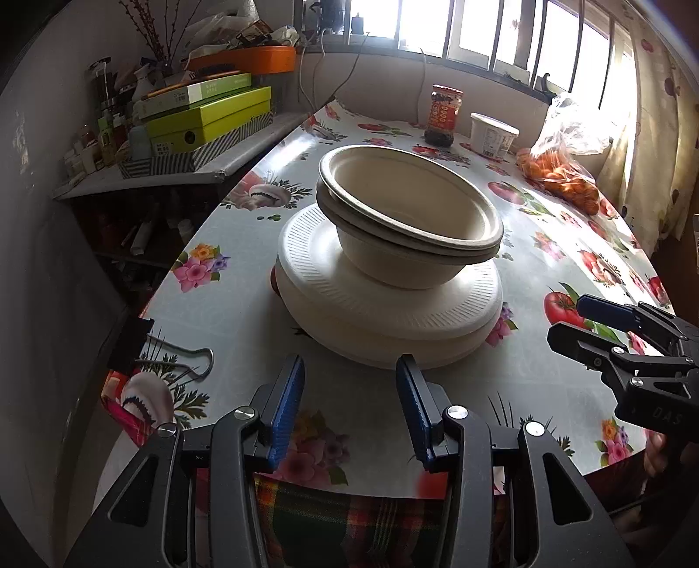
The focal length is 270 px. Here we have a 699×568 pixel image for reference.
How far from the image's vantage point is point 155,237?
2.186ft

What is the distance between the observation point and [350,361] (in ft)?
0.541

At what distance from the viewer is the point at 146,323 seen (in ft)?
0.554

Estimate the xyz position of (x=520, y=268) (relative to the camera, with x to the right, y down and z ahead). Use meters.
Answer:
(0.179, -0.026, 0.236)

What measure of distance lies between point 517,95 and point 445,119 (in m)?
0.376

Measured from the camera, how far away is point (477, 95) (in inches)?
21.43

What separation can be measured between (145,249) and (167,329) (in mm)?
675

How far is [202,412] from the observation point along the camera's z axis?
0.133 metres

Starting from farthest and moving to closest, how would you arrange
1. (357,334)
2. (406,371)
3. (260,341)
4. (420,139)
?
(420,139)
(260,341)
(357,334)
(406,371)

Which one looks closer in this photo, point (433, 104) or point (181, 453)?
point (181, 453)

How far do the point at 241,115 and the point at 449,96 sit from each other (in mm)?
420

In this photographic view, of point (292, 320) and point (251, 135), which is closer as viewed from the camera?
point (292, 320)

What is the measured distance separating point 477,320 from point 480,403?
2.12 inches

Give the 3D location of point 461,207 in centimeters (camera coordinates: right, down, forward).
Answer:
(9.2, -7.0, 19.7)

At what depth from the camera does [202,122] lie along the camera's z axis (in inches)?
13.02

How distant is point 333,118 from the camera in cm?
51.8

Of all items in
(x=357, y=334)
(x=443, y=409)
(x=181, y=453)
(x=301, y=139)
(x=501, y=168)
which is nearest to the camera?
(x=181, y=453)

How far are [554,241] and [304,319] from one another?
0.345m

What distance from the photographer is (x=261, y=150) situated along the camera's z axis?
45.6cm

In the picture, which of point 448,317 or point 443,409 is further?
point 448,317

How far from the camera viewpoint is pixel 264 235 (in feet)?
0.795

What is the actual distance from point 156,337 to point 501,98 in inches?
36.13

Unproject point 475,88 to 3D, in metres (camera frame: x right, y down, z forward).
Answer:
(0.364, -0.584, 0.531)
